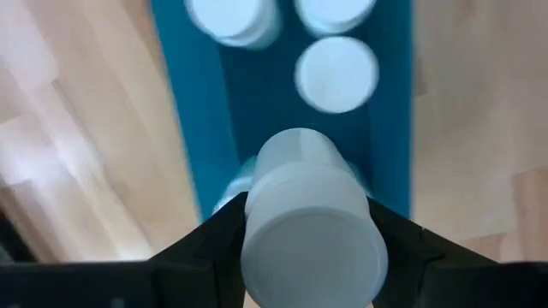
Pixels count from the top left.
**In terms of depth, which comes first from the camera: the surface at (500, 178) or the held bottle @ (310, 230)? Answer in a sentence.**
The held bottle @ (310, 230) is closer.

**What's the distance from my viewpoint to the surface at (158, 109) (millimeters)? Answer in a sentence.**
It's 225 millimeters away.

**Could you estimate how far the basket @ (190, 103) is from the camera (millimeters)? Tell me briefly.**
About 169 millimeters.

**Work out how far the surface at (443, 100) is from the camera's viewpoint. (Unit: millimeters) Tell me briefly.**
Approximately 198 millimeters.

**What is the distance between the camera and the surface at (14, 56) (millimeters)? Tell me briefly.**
226 millimeters, roughly.

